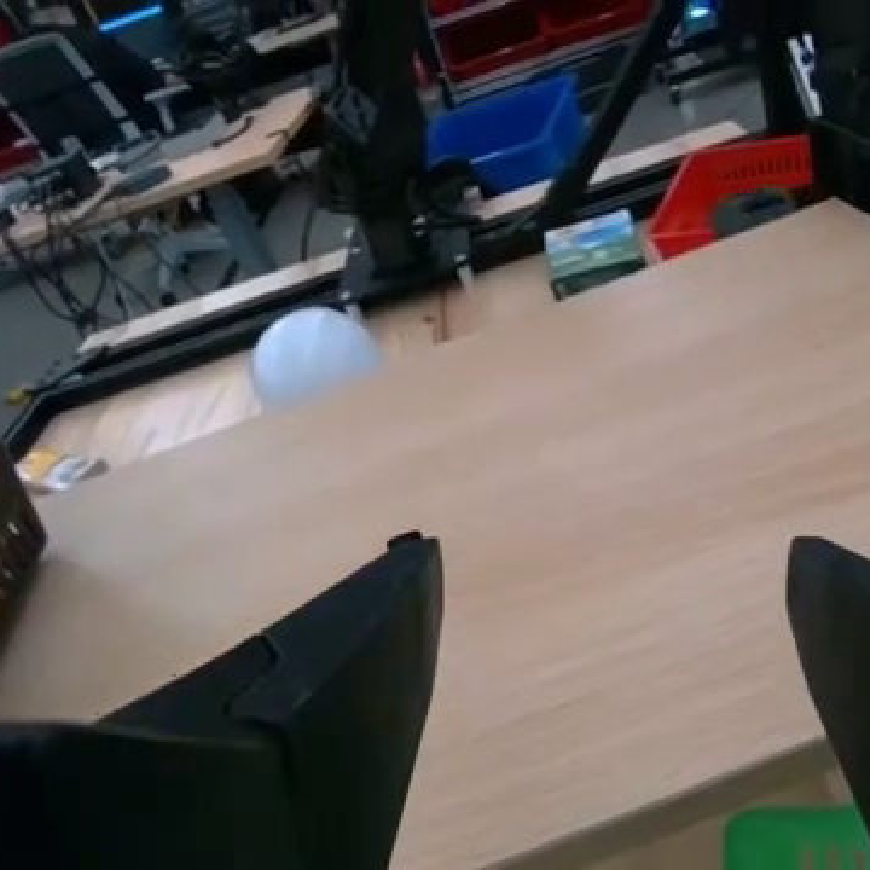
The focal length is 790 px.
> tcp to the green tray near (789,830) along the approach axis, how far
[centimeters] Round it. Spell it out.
Six centimetres.
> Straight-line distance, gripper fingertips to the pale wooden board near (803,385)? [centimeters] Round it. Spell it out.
Twelve centimetres.
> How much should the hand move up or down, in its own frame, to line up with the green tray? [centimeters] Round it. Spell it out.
Down by eleven centimetres.
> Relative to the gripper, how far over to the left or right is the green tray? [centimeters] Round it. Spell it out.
Right by five centimetres.
